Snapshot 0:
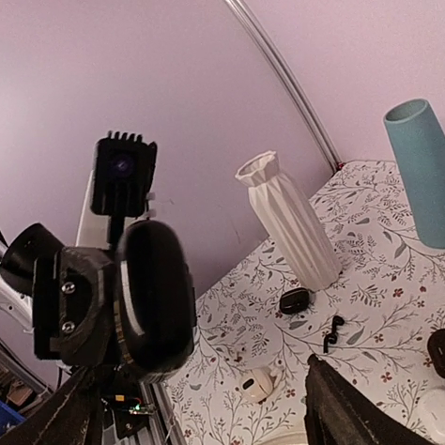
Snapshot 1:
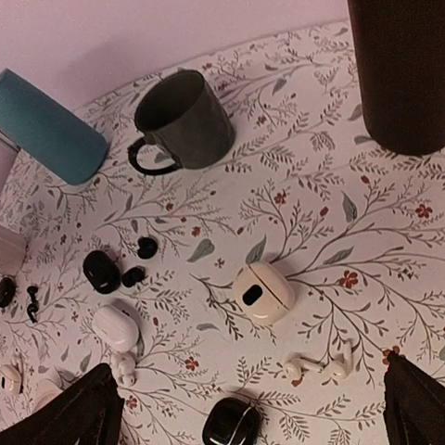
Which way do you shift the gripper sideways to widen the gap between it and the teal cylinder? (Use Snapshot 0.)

Left

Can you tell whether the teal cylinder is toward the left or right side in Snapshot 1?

Left

